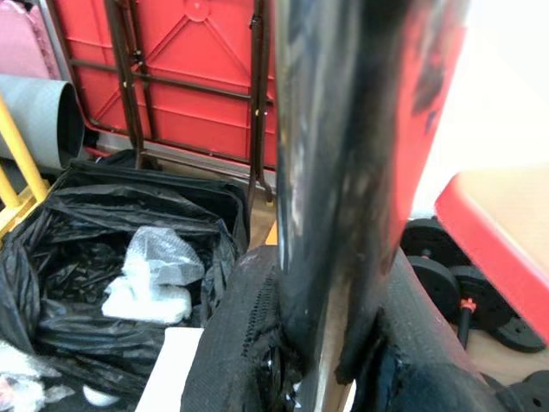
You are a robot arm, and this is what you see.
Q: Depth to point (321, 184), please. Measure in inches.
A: ~2.1 inches
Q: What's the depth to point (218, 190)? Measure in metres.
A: ~0.884 metres
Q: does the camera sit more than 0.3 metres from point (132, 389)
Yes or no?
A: yes
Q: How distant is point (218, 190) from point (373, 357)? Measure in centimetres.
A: ~83.7 centimetres
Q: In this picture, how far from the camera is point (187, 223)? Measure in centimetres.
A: ~80.5 centimetres
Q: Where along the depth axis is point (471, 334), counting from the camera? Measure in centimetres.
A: ~100.4 centimetres
